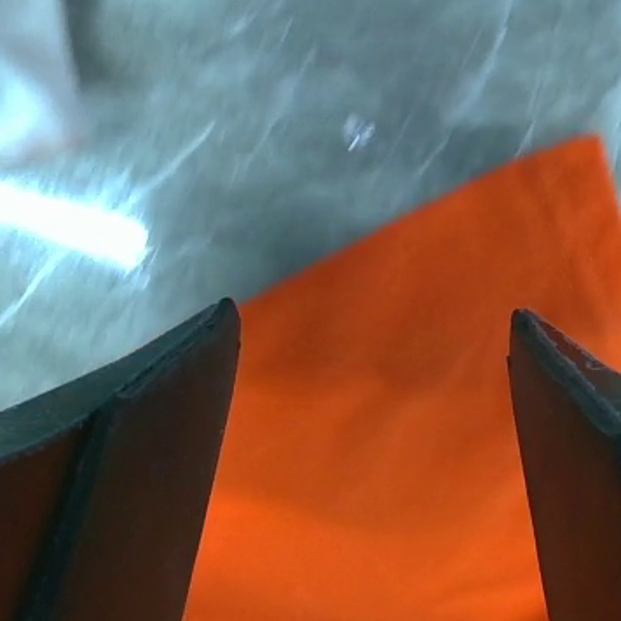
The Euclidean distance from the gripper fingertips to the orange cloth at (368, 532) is 85 mm.
